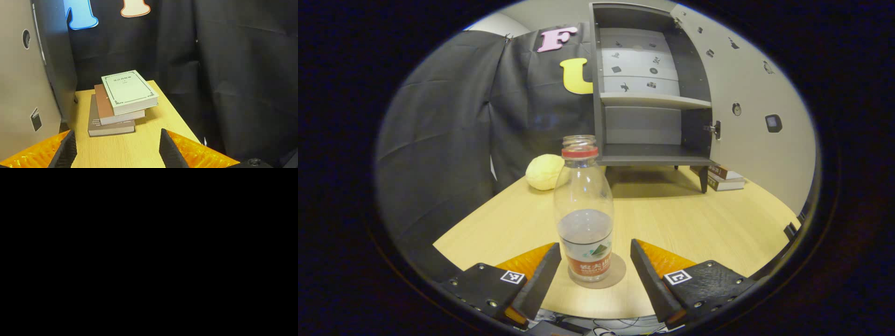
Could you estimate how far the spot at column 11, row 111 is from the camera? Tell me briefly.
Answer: Roughly 0.190 meters.
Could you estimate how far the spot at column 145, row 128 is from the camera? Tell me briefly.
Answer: Roughly 0.571 meters.
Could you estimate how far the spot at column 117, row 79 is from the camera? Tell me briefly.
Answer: Roughly 0.701 meters.
